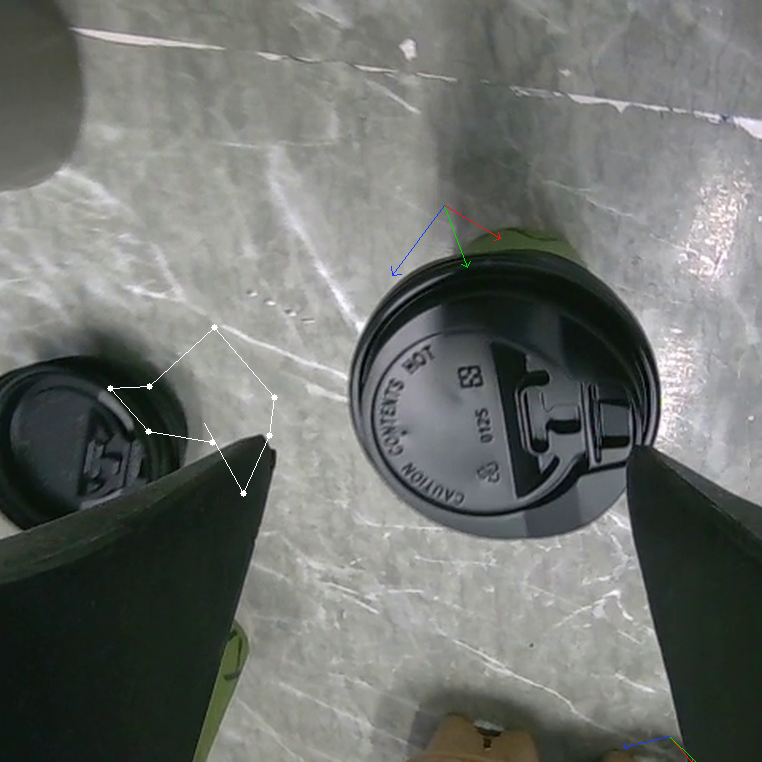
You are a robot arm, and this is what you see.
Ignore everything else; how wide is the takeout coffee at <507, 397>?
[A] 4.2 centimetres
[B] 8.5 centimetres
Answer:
[B]
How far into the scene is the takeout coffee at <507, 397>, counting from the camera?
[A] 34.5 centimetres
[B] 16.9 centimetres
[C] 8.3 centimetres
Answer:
[B]
